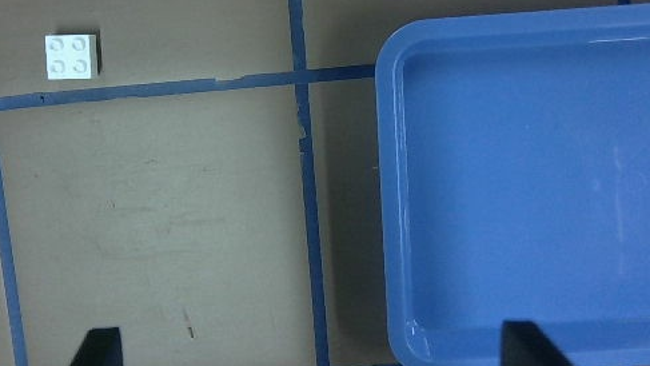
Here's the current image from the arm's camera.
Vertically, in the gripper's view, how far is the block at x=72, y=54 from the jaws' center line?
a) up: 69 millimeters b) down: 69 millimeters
a

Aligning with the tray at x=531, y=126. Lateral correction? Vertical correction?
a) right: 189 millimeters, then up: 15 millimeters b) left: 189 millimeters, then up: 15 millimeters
a

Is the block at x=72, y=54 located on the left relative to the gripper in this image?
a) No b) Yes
b

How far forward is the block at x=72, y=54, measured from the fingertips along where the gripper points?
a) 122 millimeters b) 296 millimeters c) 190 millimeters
b

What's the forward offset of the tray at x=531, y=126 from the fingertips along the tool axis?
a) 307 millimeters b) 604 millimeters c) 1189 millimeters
a

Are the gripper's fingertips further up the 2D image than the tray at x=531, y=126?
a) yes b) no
b

